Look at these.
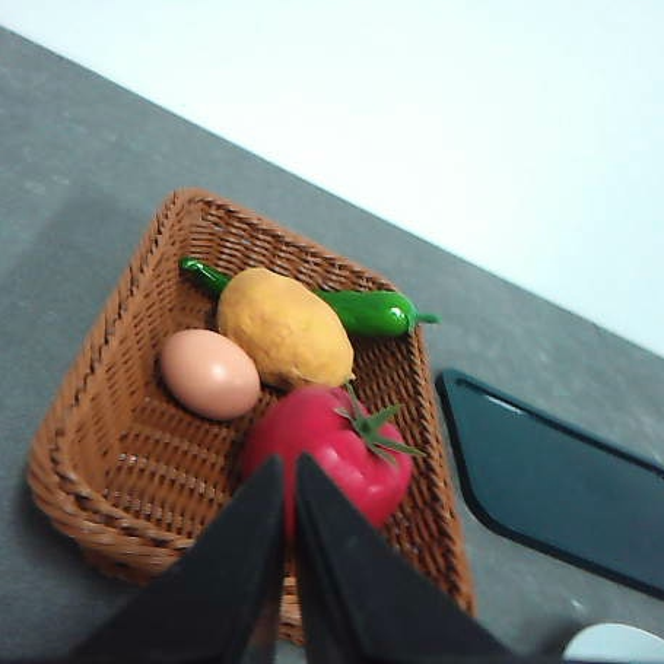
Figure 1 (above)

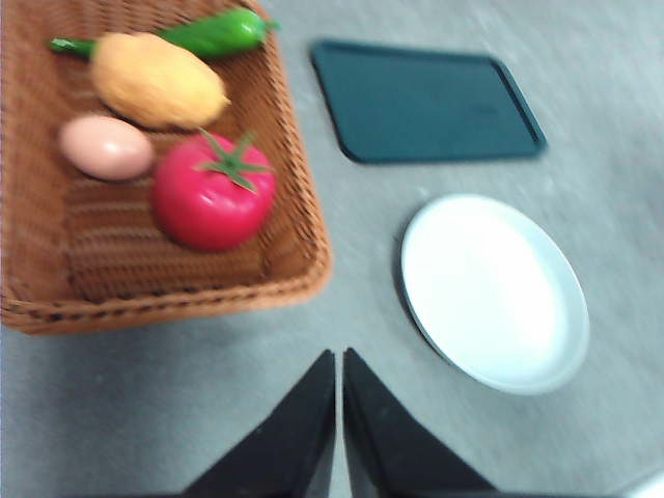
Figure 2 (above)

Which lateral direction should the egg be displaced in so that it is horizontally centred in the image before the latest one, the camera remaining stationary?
right
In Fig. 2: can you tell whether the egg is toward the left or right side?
left
